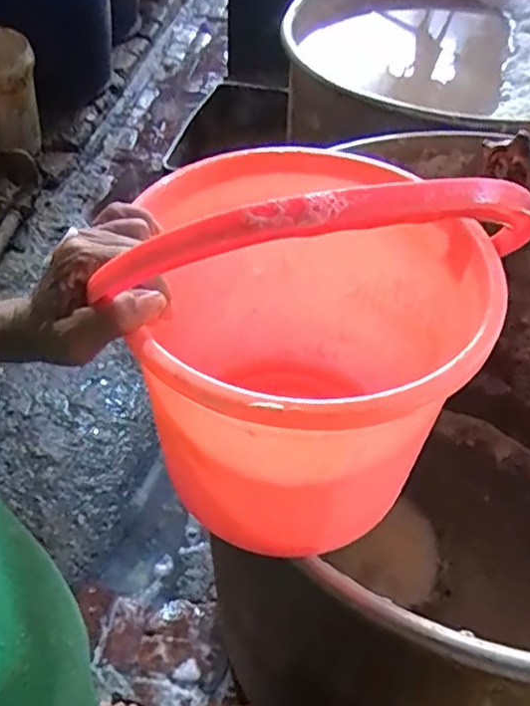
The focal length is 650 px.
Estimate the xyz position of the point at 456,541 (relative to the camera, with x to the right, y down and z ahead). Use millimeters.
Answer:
(411, 403, 1420)

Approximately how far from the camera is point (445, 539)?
142.5cm

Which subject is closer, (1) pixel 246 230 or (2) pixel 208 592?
(1) pixel 246 230

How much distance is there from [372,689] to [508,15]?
5.182ft

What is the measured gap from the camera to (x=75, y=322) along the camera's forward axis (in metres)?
0.406

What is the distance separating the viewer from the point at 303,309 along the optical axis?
27.30 inches

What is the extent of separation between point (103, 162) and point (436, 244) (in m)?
2.355

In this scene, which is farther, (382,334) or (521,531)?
(521,531)

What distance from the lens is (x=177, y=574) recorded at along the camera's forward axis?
1455 millimetres

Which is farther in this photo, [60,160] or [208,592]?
[60,160]

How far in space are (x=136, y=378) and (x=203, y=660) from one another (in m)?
0.753

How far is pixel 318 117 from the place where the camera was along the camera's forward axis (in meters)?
1.329

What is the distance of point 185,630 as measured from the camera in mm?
1360

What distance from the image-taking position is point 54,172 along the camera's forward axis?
2549 millimetres

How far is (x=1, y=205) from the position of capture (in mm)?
2239

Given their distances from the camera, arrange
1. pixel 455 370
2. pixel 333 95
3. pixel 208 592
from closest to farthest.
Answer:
pixel 455 370 → pixel 333 95 → pixel 208 592

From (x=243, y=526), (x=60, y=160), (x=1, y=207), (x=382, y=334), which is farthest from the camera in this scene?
(x=60, y=160)

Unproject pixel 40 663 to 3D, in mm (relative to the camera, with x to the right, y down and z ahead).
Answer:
(-117, 161, 341)

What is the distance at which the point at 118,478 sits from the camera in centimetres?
160.1

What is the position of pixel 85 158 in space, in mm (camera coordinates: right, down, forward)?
(-736, -795, 2628)

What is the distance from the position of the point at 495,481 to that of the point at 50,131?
213.7cm

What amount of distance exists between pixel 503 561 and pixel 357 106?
970 millimetres

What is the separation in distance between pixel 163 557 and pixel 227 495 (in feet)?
3.512
